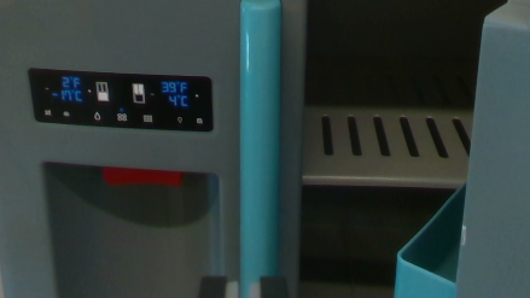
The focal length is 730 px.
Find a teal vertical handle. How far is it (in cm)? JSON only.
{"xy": [260, 116], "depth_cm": 31.4}
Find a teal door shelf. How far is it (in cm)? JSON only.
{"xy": [429, 273], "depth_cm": 28.4}
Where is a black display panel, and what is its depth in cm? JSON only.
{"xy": [121, 100], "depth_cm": 33.0}
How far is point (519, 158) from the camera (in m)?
0.242
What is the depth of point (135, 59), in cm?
32.2
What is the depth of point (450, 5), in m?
0.540
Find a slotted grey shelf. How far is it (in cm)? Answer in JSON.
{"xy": [388, 146], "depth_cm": 42.6}
